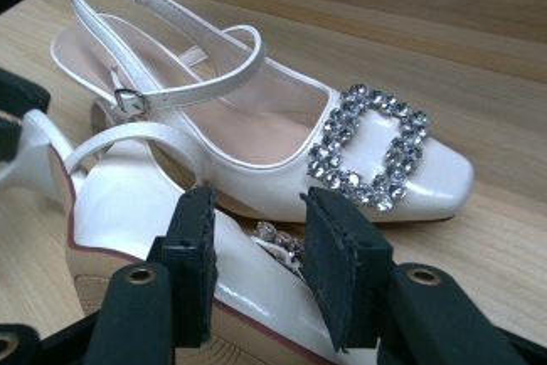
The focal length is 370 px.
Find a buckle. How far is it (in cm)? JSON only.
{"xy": [140, 105], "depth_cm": 16.2}
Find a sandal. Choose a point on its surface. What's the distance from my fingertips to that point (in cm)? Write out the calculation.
Where the fingertips would meet: pixel (258, 214), depth ≈ 11.2 cm
Sandal: pixel (292, 135), depth ≈ 20.3 cm
Ahead = object depth − fingertip depth = 20.3 − 11.2 = 9.1 cm
Right of the fingertips ≈ 2.6 cm
Down from the fingertips ≈ -3.9 cm
Total distance = √(ahead² + right² + down²) = √(9.1² + 2.6² + (-3.9)²) = 10.2 cm
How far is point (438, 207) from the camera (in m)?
0.149
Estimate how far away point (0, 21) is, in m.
0.442
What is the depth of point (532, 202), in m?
0.164
